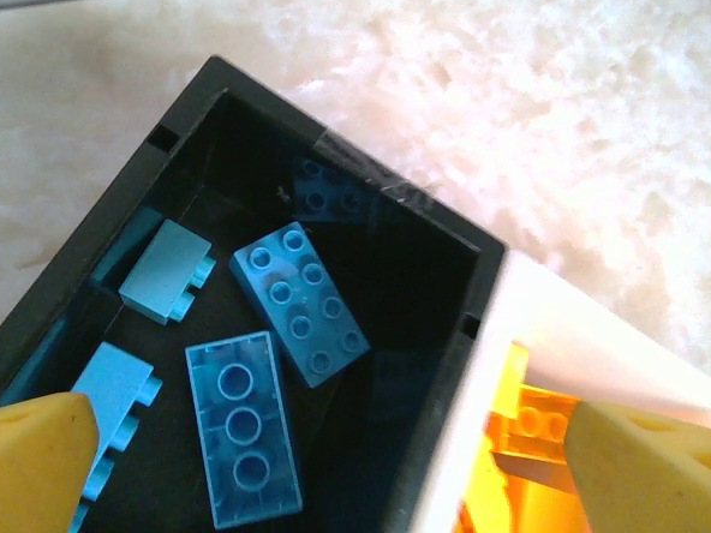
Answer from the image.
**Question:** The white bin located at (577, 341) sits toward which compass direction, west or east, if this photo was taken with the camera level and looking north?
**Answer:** east

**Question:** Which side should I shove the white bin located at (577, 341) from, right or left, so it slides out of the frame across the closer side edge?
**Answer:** left

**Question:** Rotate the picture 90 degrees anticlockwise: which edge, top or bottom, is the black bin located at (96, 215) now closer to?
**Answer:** bottom

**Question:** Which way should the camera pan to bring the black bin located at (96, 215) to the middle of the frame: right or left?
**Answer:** left

